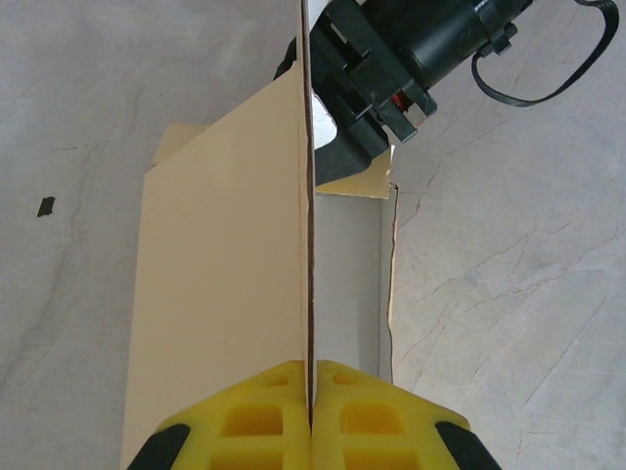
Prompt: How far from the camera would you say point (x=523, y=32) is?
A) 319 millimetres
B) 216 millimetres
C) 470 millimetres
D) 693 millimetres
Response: A

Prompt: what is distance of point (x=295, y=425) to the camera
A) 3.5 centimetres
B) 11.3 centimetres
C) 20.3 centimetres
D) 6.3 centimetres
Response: D

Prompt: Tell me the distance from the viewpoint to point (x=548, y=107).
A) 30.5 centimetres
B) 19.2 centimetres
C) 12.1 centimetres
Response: A

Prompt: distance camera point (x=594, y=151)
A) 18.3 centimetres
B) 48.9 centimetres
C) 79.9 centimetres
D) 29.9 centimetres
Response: D

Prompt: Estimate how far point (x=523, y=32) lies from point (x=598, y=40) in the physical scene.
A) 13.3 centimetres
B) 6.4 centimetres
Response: B

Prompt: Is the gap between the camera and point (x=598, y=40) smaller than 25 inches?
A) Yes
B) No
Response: A

